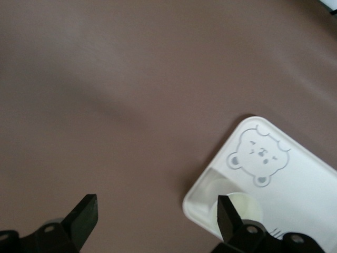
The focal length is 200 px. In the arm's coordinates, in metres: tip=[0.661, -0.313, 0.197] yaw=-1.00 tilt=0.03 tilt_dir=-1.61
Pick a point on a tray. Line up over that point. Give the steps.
Tray: at (295, 179)
Spot straight below the gripper: (161, 152)
Error right in the picture ≈ 0.242 m
Error up in the picture ≈ -0.058 m
Picture right, in the arm's axes = (cos(yaw), sin(yaw)) = (cos(-1.00), sin(-1.00)) = (0.540, -0.841)
Picture up, in the arm's axes = (-sin(yaw), cos(yaw)) = (0.841, 0.540)
Move = error right × picture right + error up × picture up = 0.242 × (0.540, -0.841) + (-0.058) × (0.841, 0.540) = (0.082, -0.235) m
Goal = tip + move = (0.661, -0.313) + (0.082, -0.235) = (0.743, -0.548) m
Length of the move = √(0.082² + (-0.235)²) = 0.249 m
Already lined up (within 0.02 m)? 0.249 ≥ 0.02, so no
